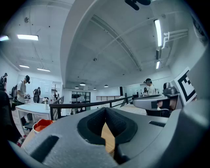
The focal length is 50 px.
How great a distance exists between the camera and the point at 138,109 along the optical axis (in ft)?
3.597

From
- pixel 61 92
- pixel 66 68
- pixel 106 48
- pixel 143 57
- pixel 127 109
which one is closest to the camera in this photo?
pixel 127 109

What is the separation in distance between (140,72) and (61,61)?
611.6 centimetres

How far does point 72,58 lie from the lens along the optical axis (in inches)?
105.64

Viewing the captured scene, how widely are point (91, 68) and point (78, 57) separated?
135.3cm

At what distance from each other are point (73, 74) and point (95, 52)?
331.3cm

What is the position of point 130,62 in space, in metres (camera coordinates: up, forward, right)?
(1.585, 3.470, 1.986)

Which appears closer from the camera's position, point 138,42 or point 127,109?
point 127,109

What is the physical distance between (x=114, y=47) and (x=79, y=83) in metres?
5.805

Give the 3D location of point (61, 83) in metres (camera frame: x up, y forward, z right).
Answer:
(-0.072, 3.764, -4.061)

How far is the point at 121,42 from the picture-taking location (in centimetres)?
182.1

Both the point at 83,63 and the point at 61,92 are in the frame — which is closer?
the point at 83,63

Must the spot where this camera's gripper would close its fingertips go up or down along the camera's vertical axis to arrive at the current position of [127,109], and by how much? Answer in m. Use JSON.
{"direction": "down", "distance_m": 0.731}

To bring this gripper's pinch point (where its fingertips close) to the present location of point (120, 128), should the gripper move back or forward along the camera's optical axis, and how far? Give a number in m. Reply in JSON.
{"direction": "back", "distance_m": 0.054}

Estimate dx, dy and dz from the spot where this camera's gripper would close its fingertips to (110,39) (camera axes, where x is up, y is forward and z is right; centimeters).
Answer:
(205.9, 170.8, 23.9)

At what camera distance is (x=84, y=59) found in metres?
2.959

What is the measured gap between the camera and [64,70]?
1669 mm

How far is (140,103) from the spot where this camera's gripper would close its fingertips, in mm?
87

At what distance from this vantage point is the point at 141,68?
420.0cm

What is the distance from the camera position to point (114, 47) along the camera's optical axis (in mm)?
2260

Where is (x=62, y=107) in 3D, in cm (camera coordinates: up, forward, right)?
(-45.2, 69.1, -79.1)

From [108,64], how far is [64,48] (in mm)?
3132

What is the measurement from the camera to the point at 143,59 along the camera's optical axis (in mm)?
3015

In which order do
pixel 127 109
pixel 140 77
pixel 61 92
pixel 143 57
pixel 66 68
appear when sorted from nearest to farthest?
pixel 127 109 < pixel 66 68 < pixel 143 57 < pixel 61 92 < pixel 140 77

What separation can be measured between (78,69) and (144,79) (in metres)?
6.271

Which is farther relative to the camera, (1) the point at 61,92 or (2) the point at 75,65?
(1) the point at 61,92

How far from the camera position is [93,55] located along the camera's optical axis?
8.789 ft
